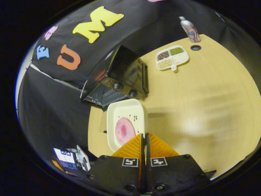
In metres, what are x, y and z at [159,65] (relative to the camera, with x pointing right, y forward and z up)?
(0.128, 0.364, 0.172)

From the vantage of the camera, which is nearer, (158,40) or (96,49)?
(158,40)

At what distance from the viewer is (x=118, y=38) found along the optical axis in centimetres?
46.3

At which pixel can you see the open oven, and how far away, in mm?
[121,78], 273 mm

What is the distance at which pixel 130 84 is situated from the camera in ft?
0.963

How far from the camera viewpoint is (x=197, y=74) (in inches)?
9.05

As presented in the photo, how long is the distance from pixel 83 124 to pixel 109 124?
3.920ft

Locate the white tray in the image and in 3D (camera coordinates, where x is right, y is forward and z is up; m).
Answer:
(125,114), at (-0.011, 0.207, -0.044)

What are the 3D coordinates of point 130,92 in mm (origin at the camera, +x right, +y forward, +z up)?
(-3, 323, 22)

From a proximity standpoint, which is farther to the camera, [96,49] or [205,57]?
[96,49]

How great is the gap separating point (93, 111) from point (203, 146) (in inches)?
34.85

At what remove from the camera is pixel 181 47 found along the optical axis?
0.305m

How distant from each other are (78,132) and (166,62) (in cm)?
141.6

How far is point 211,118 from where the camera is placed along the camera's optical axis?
15.5cm

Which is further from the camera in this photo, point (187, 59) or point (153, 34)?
point (153, 34)

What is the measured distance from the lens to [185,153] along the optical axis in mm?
165

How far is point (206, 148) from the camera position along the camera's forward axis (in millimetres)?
126

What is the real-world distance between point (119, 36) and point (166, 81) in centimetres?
47.7

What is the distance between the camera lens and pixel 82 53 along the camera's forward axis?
1.770 feet
